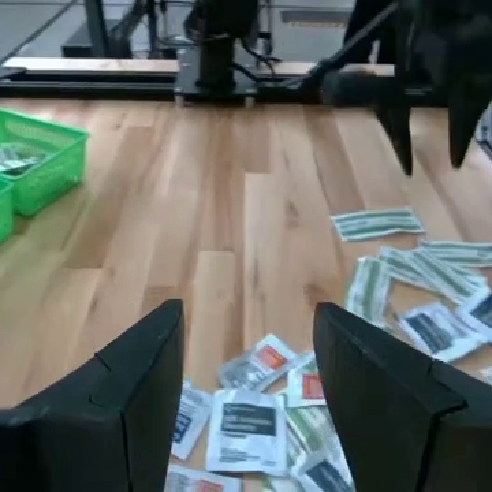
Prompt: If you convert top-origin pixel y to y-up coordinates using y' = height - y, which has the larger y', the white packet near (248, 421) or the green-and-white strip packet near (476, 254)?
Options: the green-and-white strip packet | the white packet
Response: the green-and-white strip packet

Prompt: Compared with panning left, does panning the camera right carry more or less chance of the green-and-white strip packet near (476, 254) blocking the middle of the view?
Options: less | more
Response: more

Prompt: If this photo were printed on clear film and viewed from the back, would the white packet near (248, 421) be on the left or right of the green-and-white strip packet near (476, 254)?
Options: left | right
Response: right

